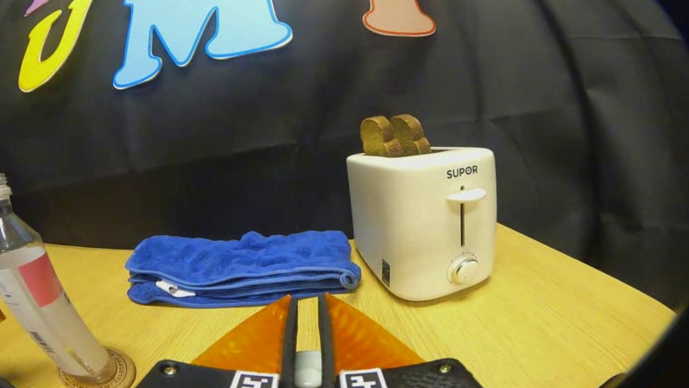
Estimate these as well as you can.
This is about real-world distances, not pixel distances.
Judging from the image, how far is the spot at (399, 108) from the spot at (172, 48)? -> 41 cm
Between the spot at (82, 168) and the spot at (251, 82), how far is it? -> 40 cm
The spot at (150, 104) — depth? -> 36 cm
Hey, which is nearer the camera, the spot at (228, 77) or the spot at (336, 286)? -> the spot at (336, 286)
If you measured from the camera, would the spot at (399, 108) or the spot at (251, 82) be closer? -> the spot at (251, 82)
Tell me if the spot at (172, 48) is beyond 20 cm from the camera. Return a boolean. -> true
